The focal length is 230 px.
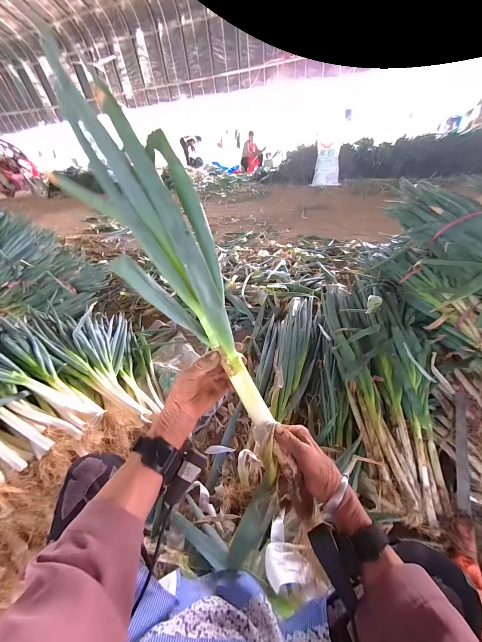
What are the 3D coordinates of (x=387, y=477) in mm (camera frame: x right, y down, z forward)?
(436, 467, 690)

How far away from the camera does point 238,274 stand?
187.1 centimetres

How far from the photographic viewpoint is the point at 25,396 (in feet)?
2.761

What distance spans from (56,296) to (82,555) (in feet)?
5.816

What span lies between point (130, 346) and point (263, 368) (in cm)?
75.5

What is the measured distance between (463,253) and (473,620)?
973 mm

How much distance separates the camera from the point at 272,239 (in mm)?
2475

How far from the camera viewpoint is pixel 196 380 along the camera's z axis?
14.42 inches

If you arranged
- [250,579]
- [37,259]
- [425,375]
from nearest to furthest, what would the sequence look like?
1. [250,579]
2. [425,375]
3. [37,259]

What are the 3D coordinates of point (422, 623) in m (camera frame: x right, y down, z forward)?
(0.180, 0.301, 0.230)

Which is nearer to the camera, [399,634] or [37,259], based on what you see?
[399,634]

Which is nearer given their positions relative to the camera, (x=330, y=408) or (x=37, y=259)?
(x=330, y=408)

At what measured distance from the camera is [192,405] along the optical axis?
362 millimetres

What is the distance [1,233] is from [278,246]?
6.981 feet

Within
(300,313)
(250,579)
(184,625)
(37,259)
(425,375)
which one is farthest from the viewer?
(37,259)

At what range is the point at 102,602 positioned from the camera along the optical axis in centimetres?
23.2

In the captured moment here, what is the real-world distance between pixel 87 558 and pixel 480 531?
0.949 metres

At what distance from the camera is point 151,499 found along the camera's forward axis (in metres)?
0.305

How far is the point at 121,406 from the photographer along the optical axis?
948mm

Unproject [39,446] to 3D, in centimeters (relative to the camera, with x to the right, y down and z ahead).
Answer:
(-62.6, 39.0, 71.7)

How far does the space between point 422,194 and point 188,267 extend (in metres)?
1.180

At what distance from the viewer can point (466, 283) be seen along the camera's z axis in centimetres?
79.8

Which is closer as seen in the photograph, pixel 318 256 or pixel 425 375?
pixel 425 375
